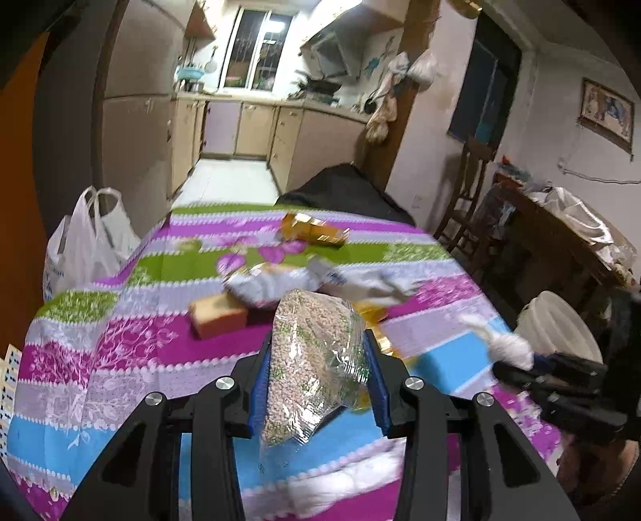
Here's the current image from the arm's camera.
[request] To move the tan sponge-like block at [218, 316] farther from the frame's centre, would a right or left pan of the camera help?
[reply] Right.
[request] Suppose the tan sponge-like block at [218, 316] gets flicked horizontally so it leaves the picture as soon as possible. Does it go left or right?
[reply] Left.
